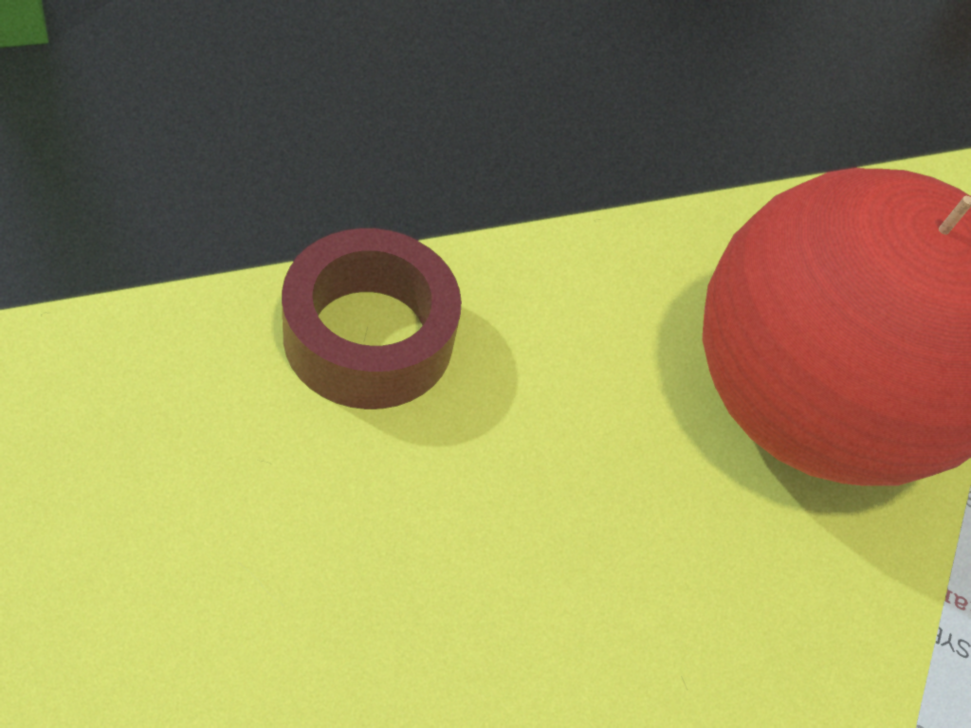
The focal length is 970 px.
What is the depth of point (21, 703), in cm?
20.8
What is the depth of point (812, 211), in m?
0.232
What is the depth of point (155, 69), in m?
1.518
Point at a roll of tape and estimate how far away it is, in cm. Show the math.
Position in the image: (374, 273)
Opposite edges: (371, 228), (371, 409)
Span in the image = 409 - 228 = 181 px
Actual span ≈ 5.1 cm
Depth = focal length × actual span / span in the image = 970 × 5.1 / 181 = 27.3 cm
